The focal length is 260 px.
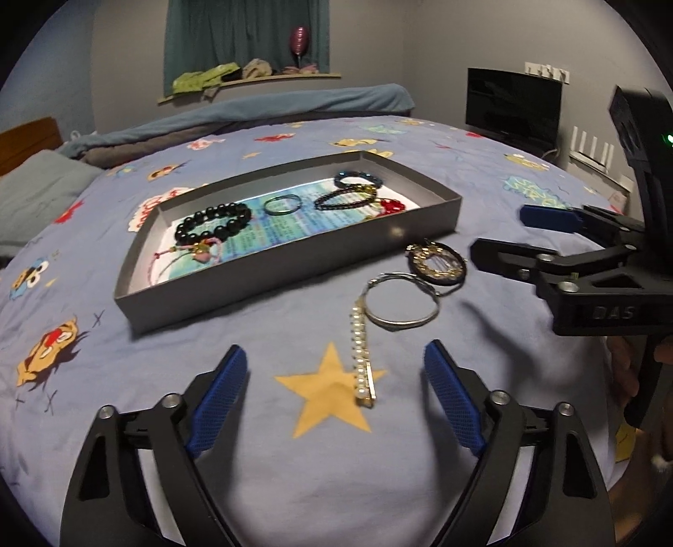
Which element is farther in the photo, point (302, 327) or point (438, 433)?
point (302, 327)

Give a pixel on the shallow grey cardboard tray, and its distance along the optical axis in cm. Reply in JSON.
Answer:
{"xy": [294, 269], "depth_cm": 17.4}

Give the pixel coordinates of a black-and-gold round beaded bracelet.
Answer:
[437, 264]

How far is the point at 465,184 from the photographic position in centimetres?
32.4

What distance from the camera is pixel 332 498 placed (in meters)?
0.080

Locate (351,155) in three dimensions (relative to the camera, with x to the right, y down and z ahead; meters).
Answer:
(0.022, -0.173, 0.336)

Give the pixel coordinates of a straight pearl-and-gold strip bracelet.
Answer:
(360, 351)

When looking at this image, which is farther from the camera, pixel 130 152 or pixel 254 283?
pixel 130 152

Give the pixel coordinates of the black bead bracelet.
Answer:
(212,223)

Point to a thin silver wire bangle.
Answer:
[401, 300]

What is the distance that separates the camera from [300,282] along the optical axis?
0.180m

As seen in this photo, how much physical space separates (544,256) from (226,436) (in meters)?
0.171

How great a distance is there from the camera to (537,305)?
0.144 meters

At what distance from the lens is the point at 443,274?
173 mm

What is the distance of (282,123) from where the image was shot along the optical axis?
100.0 centimetres

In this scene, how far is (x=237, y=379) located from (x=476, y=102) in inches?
76.14

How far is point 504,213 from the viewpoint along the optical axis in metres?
0.254

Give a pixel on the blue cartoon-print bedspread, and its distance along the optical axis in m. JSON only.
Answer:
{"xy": [420, 139], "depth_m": 0.602}

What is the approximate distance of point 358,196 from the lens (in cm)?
29.2

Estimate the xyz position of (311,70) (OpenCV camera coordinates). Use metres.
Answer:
(-0.234, -1.939, 1.835)

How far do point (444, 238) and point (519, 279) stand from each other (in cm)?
11.5

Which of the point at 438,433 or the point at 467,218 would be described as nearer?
the point at 438,433

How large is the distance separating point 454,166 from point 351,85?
2.233 meters
